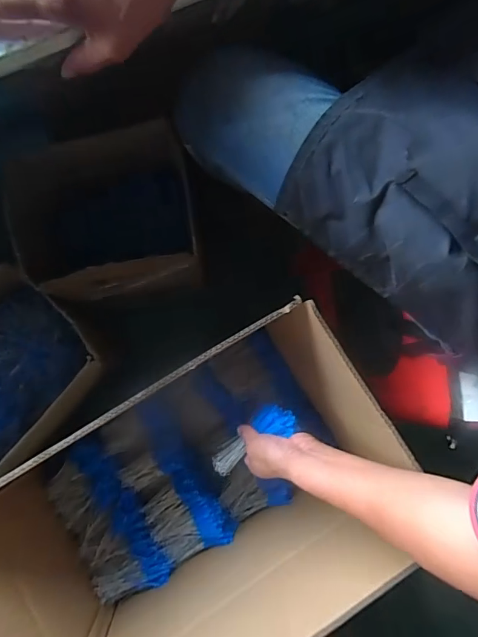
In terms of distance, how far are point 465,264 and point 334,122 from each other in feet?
0.56

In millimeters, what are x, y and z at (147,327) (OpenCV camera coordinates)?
(-180, 14, 806)

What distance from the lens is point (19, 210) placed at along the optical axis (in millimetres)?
695

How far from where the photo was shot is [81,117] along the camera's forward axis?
24.56 inches

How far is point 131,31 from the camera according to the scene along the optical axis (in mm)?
286

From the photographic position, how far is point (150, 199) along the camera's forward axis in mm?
728

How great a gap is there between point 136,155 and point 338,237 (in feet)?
1.43

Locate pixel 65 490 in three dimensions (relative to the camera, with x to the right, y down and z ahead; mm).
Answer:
(-325, 316, 787)

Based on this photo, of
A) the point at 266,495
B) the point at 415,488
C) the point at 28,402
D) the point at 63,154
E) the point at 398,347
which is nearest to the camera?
the point at 415,488

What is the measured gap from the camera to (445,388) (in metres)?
0.55

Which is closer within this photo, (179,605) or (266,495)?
(179,605)

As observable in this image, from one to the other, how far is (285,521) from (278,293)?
1.288 feet

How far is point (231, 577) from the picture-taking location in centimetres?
67.9

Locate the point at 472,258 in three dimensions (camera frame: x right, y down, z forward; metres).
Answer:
(0.192, -0.051, 0.354)

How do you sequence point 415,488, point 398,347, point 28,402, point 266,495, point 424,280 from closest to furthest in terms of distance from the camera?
1. point 424,280
2. point 415,488
3. point 398,347
4. point 28,402
5. point 266,495

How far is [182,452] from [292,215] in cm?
53.7

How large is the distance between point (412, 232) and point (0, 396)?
71.1cm

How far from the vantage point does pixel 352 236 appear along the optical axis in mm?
403

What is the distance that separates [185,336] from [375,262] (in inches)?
19.52

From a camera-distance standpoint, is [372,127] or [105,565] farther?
[105,565]

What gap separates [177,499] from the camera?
2.535ft

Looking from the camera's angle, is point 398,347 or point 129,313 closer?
point 398,347

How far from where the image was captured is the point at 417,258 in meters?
0.37
